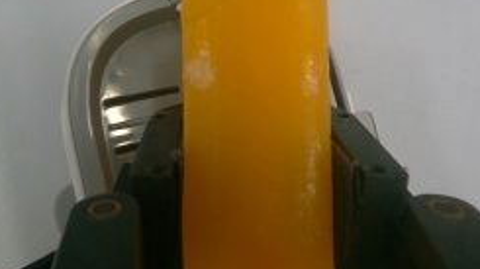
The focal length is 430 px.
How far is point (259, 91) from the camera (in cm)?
8.0
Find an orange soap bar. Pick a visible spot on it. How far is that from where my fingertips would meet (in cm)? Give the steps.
Where the fingertips would meet: at (246, 140), depth ~ 11.2 cm
Orange soap bar: at (255, 32), depth ~ 8.0 cm
Ahead = object depth - fingertip depth = 8.0 - 11.2 = -3.2 cm
Right of the fingertips ~ -0.1 cm
Down from the fingertips ~ -2.2 cm
Distance = sqrt(ahead**2 + right**2 + down**2) = sqrt((-3.2)**2 + (-0.1)**2 + (-2.2)**2) = 3.9 cm
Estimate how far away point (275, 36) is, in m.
0.080
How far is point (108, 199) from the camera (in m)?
0.074
